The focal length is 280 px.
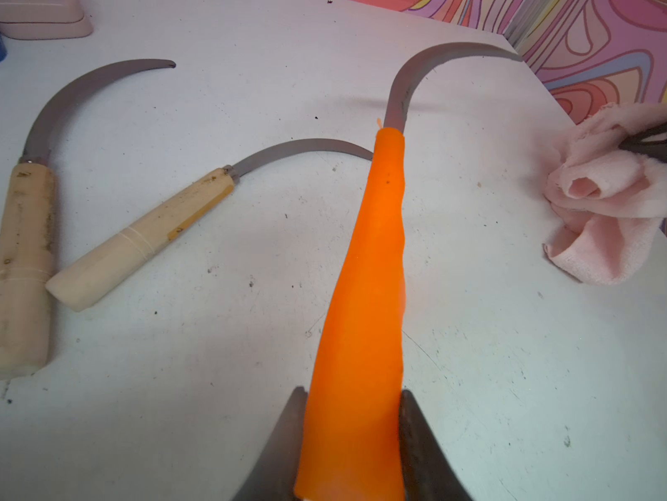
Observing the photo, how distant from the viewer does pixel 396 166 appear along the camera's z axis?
0.412 feet

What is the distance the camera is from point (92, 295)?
174 mm

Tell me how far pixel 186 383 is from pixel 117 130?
205 millimetres

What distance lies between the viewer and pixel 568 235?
1.115 ft

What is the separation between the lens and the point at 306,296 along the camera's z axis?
0.725 ft

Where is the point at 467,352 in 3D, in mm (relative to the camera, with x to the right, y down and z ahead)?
(114, 81, 234)

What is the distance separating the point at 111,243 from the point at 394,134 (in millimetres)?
182

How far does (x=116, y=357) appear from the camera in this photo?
17.6 centimetres

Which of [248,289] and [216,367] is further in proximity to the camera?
[248,289]

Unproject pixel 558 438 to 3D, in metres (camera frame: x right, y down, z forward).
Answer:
(0.183, 0.143, 0.220)

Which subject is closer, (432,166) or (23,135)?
(23,135)

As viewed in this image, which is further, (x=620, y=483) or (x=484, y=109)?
(x=484, y=109)

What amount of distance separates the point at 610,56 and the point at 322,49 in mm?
530

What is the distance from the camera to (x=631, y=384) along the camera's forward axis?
0.26 meters

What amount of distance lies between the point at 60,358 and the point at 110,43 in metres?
0.28

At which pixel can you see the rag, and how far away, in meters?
[607,208], 0.274 meters

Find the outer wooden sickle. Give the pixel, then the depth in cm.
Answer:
(18, 269), 16.3 cm

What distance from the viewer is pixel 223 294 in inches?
8.13

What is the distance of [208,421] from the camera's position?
172 millimetres

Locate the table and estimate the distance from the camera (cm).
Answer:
(205, 390), 17.9 cm

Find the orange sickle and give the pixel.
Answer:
(360, 282)
